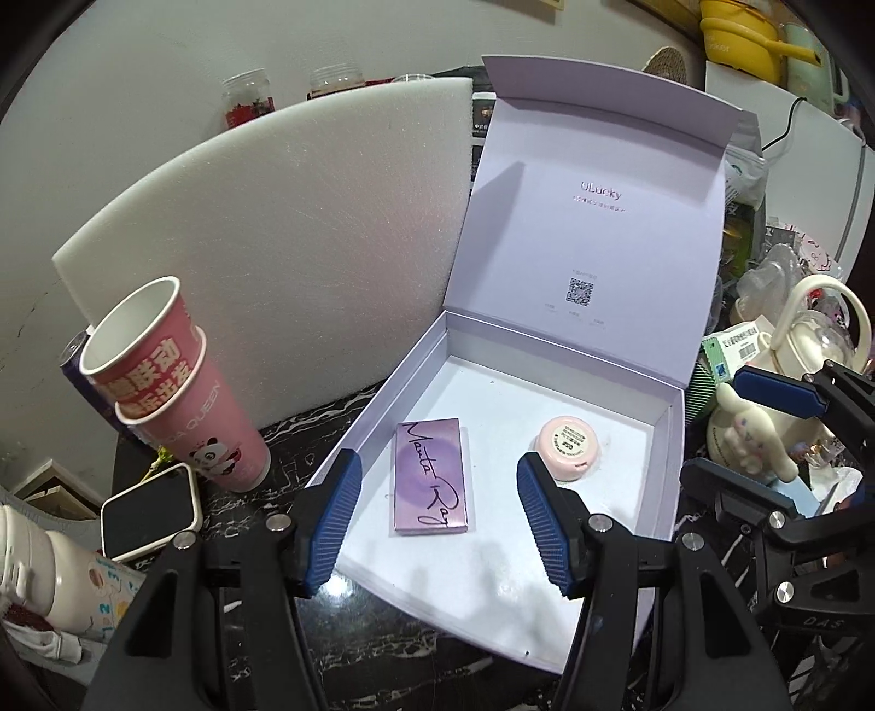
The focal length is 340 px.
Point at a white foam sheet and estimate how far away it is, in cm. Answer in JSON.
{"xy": [285, 263], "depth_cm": 20.8}
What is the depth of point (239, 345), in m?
0.228
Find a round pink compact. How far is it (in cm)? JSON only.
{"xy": [569, 446], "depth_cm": 23.3}
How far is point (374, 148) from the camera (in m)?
0.184
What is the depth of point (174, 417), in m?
0.156
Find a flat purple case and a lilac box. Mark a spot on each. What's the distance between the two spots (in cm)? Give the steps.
Flat purple case: pixel (432, 484), depth ≈ 23.0 cm
Lilac box: pixel (383, 400), depth ≈ 24.9 cm
Offset in the image plane ≈ 7.0 cm
Depth offset = 24.9 - 23.0 = 1.9 cm
Straight-line distance = sqrt(offset in the image plane^2 + depth offset^2) = sqrt(7.0^2 + 1.9^2) = 7.3 cm
